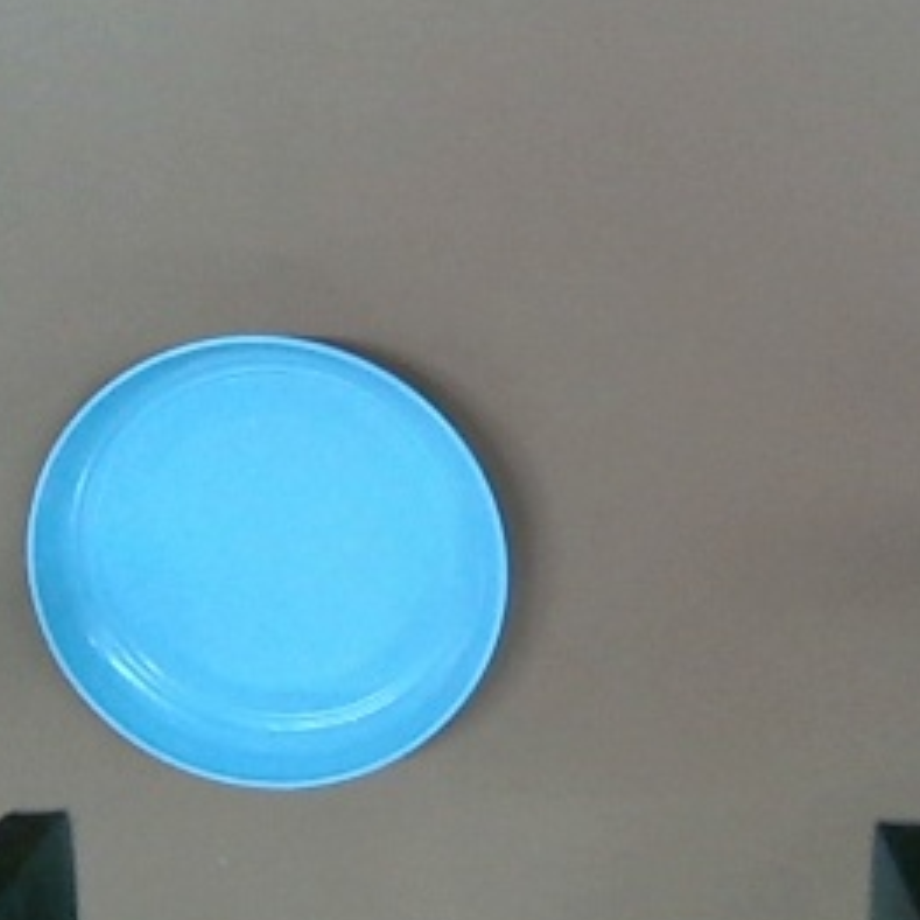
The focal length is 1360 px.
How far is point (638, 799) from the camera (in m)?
0.605
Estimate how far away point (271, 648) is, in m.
0.586
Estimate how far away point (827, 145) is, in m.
0.540
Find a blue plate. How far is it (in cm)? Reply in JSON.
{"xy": [267, 533], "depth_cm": 57.5}
